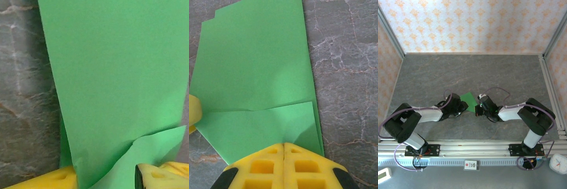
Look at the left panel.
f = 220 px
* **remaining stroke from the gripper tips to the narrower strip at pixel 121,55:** 1.2in
